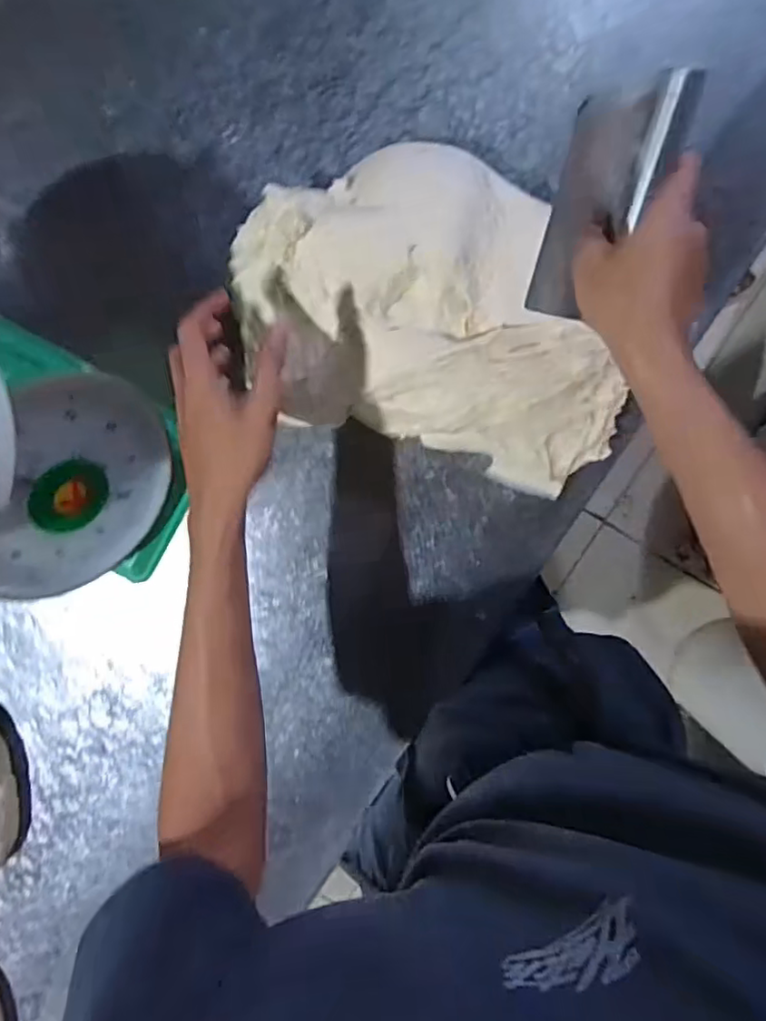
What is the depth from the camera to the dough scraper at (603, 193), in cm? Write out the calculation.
Opposite edges: (659, 72), (571, 319)
Physical span across the view ≈ 18.4 cm
Span in pixels = √((659 - 571)² + (319 - 72)²) = 262 px
Focal length ≈ 610 px
Depth = focal length · physical span / span in pixels = 610 · 18.4 / 262 = 42.8 cm
